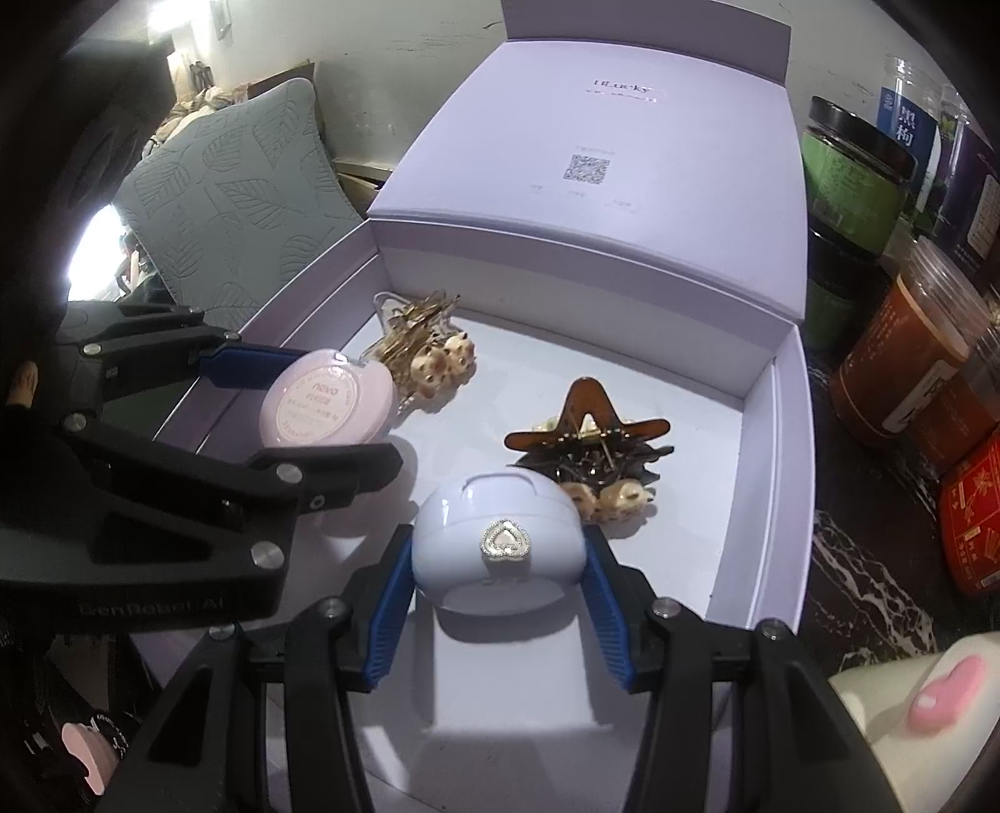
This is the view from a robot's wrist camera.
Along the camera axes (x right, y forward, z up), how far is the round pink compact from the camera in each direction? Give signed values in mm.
(-59, 126, 10)
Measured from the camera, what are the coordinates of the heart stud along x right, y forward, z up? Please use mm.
(1, 84, -25)
